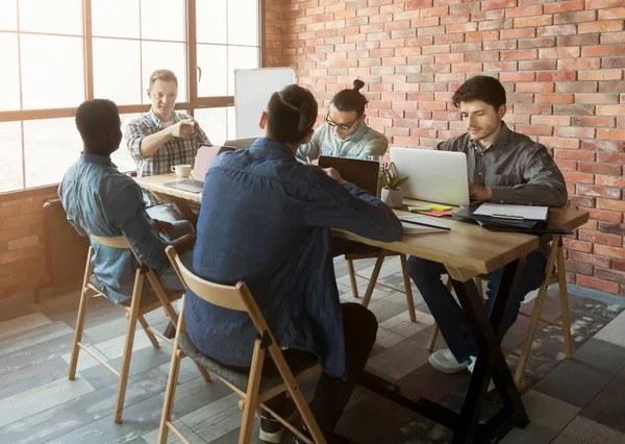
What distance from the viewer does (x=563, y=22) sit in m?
3.79

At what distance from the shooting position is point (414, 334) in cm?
324

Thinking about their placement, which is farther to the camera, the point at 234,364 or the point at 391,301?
the point at 391,301

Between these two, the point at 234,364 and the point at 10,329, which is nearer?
the point at 234,364

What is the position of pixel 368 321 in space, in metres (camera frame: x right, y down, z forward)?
(0.19, 0.35, 2.04)

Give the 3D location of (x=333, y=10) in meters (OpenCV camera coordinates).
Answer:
(0.19, -1.88, 5.20)

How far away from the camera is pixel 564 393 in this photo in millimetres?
2602

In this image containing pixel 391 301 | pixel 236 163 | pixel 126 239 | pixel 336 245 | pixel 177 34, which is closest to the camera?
pixel 236 163

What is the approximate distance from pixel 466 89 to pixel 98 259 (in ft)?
6.13

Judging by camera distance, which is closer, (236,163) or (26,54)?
(236,163)

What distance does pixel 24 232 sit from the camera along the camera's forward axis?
3.78 meters

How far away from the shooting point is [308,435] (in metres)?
2.12

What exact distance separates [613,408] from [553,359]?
0.46m

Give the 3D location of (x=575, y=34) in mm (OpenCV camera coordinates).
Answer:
(1689, -1201, 3748)

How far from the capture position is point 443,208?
8.19 ft

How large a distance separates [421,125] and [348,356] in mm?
3030

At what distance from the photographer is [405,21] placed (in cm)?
464

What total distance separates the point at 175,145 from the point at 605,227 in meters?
2.86

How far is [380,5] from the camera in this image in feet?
15.7

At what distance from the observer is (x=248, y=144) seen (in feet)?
11.4

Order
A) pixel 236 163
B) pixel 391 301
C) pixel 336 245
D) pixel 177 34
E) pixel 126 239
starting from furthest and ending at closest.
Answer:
1. pixel 177 34
2. pixel 391 301
3. pixel 336 245
4. pixel 126 239
5. pixel 236 163

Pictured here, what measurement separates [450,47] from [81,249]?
3.05 metres

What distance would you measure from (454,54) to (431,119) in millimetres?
512
